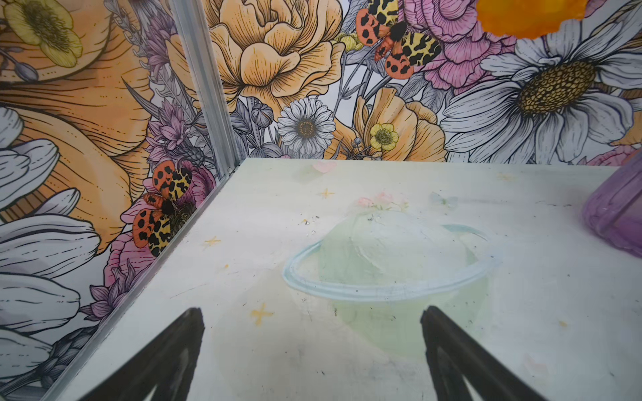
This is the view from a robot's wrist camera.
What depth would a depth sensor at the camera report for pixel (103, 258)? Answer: ~0.284 m
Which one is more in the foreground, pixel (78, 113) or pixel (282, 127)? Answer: Pixel (78, 113)
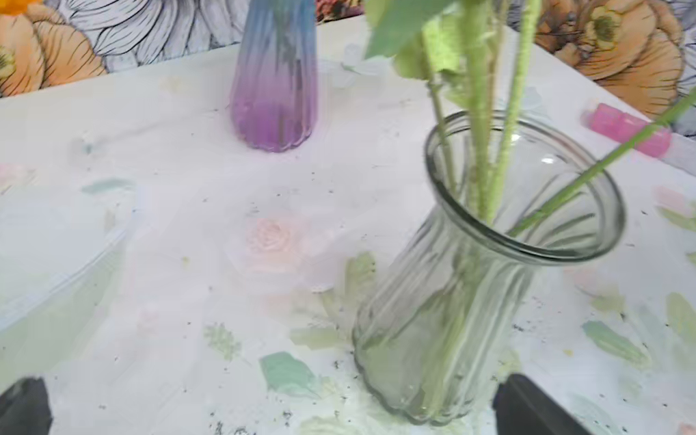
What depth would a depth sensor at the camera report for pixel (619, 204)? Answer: ~0.255 m
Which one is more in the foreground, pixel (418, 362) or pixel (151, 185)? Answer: Pixel (418, 362)
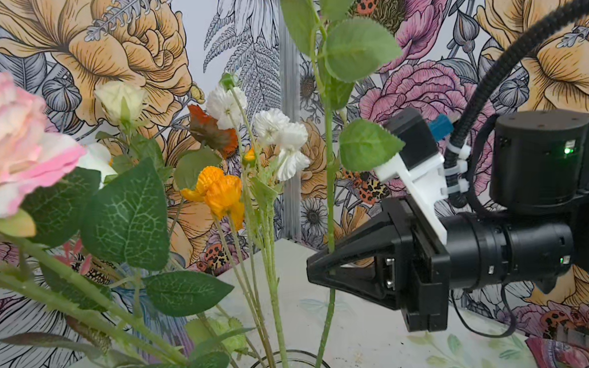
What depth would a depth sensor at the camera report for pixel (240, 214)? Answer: ~0.393 m
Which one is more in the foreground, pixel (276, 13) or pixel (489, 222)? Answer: Pixel (489, 222)
